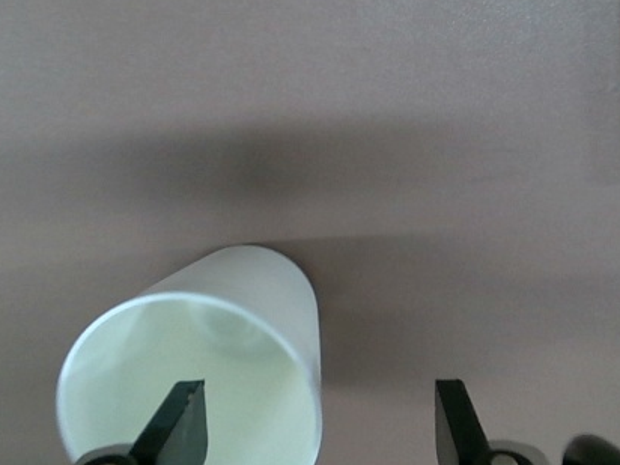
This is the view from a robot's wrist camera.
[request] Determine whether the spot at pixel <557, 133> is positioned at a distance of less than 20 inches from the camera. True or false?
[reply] true
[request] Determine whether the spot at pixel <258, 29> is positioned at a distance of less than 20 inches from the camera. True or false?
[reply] true
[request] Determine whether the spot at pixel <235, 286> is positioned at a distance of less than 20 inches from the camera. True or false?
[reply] true
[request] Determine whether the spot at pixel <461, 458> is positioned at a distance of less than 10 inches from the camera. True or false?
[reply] true
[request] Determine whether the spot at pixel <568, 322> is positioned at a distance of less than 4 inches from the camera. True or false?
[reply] false
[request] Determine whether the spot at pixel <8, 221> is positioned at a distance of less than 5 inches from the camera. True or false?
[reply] false
